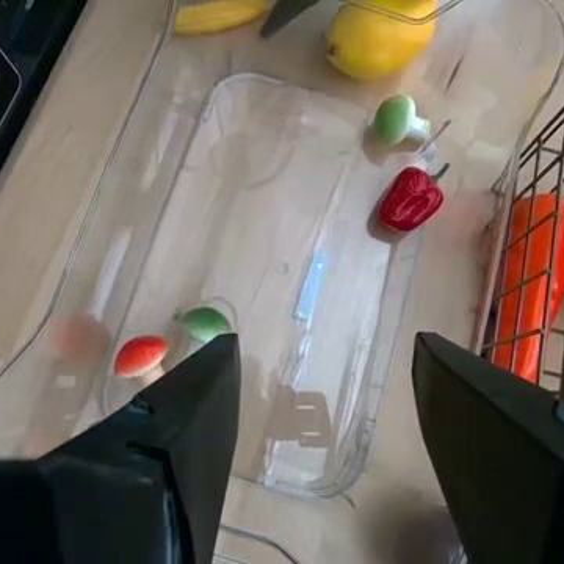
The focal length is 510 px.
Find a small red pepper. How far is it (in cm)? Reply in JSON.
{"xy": [412, 201], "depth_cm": 27.6}
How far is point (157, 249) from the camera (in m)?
0.285
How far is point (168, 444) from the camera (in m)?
0.062
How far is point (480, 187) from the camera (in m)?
0.314
